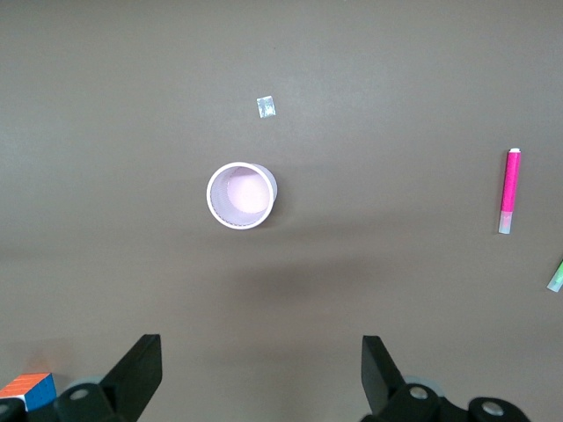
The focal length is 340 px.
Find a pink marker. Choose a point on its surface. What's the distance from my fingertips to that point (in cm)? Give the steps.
Where the fingertips would meet: at (262, 343), depth ≈ 16.4 cm
Pink marker: at (510, 191), depth ≈ 52.0 cm
Forward = object depth - fingertip depth = 52.0 - 16.4 = 35.6 cm
Right of the fingertips ≈ 35.8 cm
Down from the fingertips ≈ -9.9 cm
Distance = √(forward² + right² + down²) = √(35.6² + 35.8² + (-9.9)²) = 51.4 cm
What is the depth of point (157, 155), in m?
0.544
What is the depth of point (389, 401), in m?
0.106
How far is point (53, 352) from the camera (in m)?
0.619
